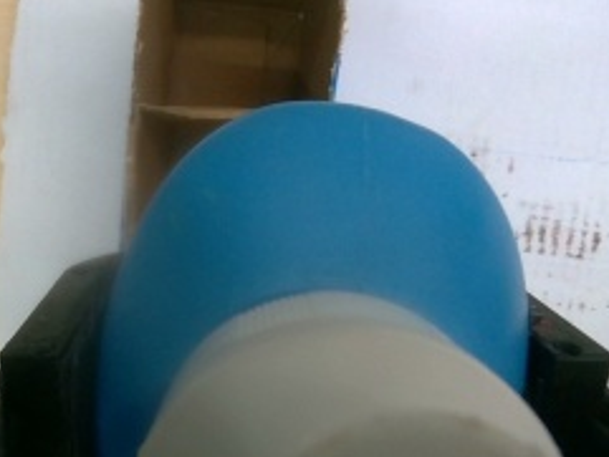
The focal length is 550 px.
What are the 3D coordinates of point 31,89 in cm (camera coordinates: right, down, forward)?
(-21.9, -11.2, 41.9)

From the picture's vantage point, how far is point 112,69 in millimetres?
425

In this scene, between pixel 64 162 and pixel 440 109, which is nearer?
pixel 64 162

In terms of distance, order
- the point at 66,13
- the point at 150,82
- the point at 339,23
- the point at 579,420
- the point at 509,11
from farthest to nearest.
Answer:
the point at 509,11 > the point at 66,13 > the point at 150,82 > the point at 339,23 > the point at 579,420

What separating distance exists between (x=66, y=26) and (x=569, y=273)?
0.453 metres

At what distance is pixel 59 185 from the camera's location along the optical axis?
42.7cm

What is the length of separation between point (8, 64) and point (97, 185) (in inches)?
4.74

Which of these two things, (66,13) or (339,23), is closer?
(339,23)

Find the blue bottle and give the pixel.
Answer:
[319,268]

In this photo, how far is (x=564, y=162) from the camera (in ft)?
1.555

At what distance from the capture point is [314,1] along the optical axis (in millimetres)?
369

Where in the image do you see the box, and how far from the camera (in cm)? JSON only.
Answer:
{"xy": [236, 41], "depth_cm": 42.4}

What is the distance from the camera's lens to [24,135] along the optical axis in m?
0.421

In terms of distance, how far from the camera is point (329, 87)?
283 millimetres

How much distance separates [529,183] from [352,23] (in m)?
0.189

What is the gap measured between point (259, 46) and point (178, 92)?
71mm

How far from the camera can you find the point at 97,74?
0.424 metres

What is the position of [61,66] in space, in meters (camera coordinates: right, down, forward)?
(-0.193, -0.129, 0.420)

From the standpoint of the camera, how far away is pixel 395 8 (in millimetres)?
443
